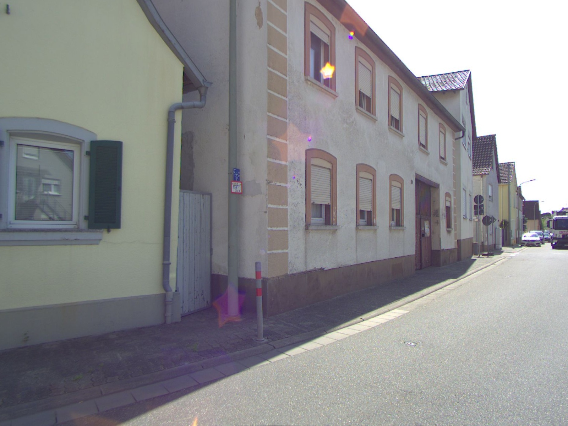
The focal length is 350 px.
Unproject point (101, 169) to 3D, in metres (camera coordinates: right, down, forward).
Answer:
(-2.53, -0.58, 4.79)

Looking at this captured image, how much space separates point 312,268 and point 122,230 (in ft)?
11.5

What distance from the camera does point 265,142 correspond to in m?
5.81

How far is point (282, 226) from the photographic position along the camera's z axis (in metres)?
6.07

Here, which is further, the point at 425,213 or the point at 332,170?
the point at 425,213

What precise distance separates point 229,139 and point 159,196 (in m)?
1.46

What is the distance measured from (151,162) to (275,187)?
6.63 ft

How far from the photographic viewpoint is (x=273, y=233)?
5.90 metres

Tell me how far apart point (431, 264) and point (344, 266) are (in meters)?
6.88

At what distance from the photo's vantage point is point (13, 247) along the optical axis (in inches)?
165

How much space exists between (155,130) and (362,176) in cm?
526

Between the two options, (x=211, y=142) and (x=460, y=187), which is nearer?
(x=211, y=142)

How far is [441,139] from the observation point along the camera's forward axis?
1522cm

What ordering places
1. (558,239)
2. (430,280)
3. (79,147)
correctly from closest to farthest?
1. (79,147)
2. (430,280)
3. (558,239)

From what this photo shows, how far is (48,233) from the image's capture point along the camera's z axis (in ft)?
14.5

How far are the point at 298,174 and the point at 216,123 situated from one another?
1.74m

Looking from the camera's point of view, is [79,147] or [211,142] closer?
[79,147]

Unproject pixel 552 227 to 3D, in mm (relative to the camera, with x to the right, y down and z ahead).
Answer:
(25367, 1299, 33618)

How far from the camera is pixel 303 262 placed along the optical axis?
21.9 ft

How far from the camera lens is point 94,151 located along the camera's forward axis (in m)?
4.73

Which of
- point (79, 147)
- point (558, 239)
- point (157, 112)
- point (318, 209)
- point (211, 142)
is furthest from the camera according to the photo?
point (558, 239)

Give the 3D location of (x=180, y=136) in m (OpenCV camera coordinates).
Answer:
(-1.98, -1.40, 6.67)

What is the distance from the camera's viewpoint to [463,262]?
14619mm
